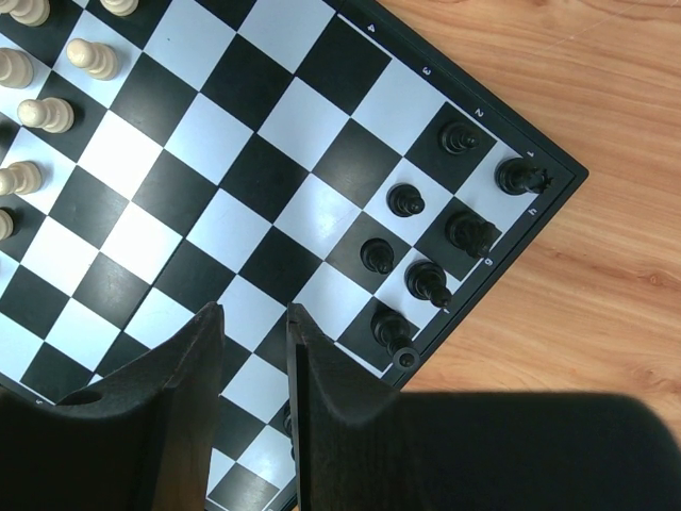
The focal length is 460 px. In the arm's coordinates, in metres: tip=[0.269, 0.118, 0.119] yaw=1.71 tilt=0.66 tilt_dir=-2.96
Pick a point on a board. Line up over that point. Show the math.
Board: at (275, 106)
Going straight down, the gripper lands at: (266, 257)
Error right in the picture ≈ 0.004 m
Error up in the picture ≈ 0.072 m
Picture right, in the arm's axes = (cos(yaw), sin(yaw)) = (cos(1.71), sin(1.71)) = (-0.139, 0.990)
Picture up, in the arm's axes = (-sin(yaw), cos(yaw)) = (-0.990, -0.139)
Move = error right × picture right + error up × picture up = 0.004 × (-0.139, 0.990) + 0.072 × (-0.990, -0.139) = (-0.072, -0.006) m
Target = tip + move = (0.269, 0.118) + (-0.072, -0.006) = (0.197, 0.112) m
Distance to move = √((-0.072)² + (-0.006)²) = 0.072 m
Already lined up (within 0.02 m)? 0.072 ≥ 0.02, so no
